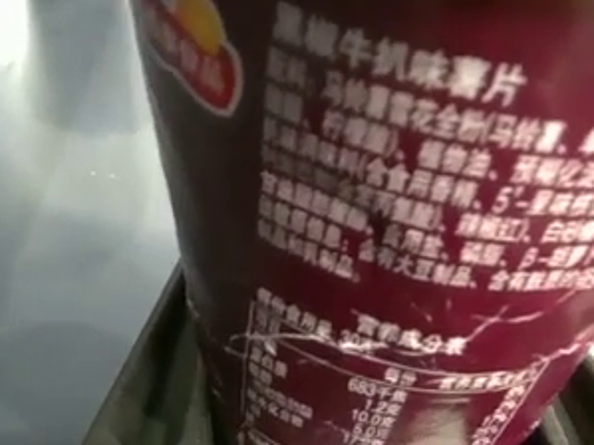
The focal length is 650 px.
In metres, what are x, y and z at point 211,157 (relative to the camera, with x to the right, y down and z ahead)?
(-0.007, -0.005, 0.056)

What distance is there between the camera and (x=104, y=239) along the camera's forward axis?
270 millimetres

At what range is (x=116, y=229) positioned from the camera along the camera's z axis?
0.27 meters

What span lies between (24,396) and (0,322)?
0.110ft

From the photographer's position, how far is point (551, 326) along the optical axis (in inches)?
2.34

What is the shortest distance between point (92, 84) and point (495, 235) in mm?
320

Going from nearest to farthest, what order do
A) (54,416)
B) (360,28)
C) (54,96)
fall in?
(360,28) → (54,416) → (54,96)

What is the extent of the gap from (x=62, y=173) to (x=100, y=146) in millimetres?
24

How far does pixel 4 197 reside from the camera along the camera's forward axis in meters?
0.28

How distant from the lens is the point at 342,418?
0.07 meters

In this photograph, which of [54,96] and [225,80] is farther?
[54,96]

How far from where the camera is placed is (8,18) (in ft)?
1.22

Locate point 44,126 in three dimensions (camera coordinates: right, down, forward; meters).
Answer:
(-0.120, -0.045, 0.314)

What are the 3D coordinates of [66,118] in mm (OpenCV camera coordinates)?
(-111, -50, 320)

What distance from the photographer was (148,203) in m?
0.28

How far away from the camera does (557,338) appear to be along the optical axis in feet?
0.20

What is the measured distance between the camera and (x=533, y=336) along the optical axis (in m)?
0.06

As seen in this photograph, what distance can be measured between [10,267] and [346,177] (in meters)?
0.24

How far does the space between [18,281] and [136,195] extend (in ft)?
0.21

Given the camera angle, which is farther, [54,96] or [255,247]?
[54,96]

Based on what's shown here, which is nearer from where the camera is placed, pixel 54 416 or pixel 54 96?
pixel 54 416

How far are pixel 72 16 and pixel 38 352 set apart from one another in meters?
0.22

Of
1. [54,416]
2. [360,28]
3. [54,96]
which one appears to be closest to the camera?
[360,28]
